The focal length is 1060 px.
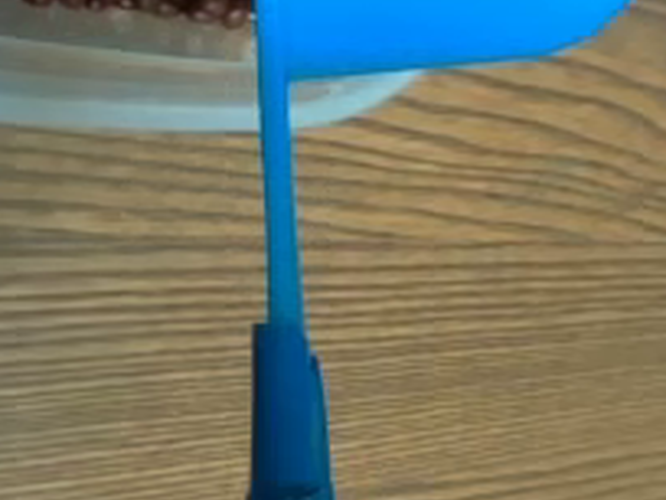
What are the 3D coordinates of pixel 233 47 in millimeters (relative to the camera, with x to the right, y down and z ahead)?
(-19, -39, 201)

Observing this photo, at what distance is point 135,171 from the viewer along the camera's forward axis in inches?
10.04

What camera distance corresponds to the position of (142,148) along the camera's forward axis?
253 mm

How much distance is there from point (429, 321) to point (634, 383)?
0.392 feet

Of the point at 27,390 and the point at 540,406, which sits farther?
the point at 540,406

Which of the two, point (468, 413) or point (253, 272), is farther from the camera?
point (468, 413)

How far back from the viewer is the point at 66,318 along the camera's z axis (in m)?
0.26

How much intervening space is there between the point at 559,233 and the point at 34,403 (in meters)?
0.18

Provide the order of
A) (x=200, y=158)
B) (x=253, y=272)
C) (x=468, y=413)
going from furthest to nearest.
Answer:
(x=468, y=413) → (x=253, y=272) → (x=200, y=158)

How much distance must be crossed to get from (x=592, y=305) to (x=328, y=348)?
112mm

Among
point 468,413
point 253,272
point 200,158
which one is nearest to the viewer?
point 200,158

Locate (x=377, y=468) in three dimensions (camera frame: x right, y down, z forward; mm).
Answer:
(14, 71, 350)

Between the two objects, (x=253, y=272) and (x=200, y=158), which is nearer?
(x=200, y=158)

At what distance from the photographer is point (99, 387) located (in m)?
0.28

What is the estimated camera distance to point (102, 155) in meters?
0.25

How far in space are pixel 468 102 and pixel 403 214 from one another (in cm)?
3.7

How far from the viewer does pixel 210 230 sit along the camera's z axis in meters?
0.27

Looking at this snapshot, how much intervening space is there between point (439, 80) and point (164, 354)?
0.11 metres

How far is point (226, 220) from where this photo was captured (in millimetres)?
276

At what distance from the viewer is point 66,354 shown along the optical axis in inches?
10.51

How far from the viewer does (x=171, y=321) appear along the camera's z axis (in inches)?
11.01

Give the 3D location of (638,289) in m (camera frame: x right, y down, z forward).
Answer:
(0.111, 0.014, 0.387)

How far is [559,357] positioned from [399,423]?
70mm
